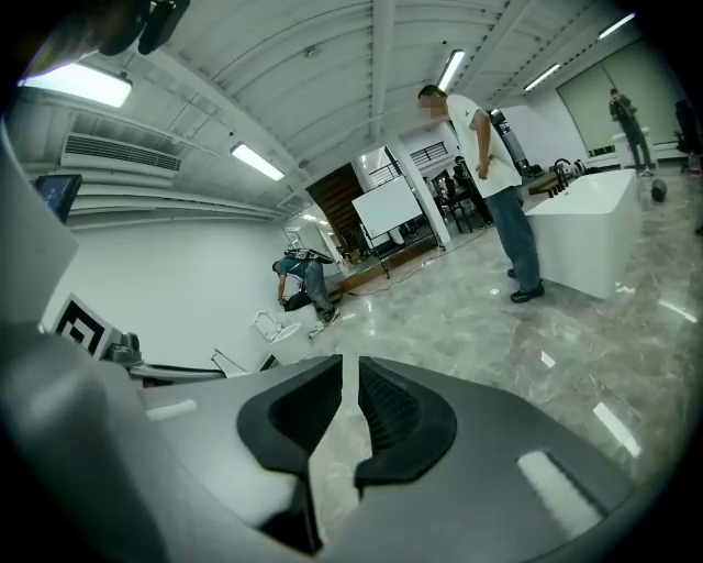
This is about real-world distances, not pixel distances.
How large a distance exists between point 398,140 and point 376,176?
500.8cm

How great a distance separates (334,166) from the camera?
3.212 metres

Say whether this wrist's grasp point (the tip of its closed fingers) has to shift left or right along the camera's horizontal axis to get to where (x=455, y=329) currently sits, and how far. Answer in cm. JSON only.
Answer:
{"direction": "right", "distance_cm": 81.2}

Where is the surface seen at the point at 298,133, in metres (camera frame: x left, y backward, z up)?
(0.827, -2.004, 2.141)

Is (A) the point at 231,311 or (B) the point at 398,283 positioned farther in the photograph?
(B) the point at 398,283

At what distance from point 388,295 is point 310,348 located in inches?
52.66

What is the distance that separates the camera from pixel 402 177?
113.40 inches

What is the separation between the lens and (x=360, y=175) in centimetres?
373.7

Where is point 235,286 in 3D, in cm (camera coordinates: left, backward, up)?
(181.3, -226.1, -17.7)

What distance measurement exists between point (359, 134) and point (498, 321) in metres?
3.787

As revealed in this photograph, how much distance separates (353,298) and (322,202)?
2839mm

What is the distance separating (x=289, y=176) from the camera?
9.936 ft

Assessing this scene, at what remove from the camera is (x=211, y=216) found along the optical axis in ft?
6.843

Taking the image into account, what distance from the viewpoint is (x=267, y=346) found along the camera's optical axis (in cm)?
185.0

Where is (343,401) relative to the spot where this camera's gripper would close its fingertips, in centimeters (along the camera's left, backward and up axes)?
(6.3, -93.9, -87.7)

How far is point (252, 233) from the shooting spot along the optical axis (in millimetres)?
3182

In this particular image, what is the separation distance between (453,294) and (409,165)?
2923 mm

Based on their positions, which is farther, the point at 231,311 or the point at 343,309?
the point at 343,309

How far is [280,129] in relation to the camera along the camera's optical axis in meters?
1.739

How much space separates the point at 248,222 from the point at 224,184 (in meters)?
1.159

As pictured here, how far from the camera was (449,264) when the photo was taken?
228.5cm

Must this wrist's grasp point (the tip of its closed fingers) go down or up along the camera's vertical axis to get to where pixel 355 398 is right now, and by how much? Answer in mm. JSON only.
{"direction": "down", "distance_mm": 835}

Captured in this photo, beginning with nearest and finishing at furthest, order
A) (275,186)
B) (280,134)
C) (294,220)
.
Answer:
(280,134) < (275,186) < (294,220)

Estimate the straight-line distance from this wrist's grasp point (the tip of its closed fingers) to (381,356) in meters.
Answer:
1.413

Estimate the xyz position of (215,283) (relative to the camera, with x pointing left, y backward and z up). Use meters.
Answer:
(1.912, -1.937, -0.114)

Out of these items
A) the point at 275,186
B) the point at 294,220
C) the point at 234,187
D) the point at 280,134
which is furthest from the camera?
the point at 294,220
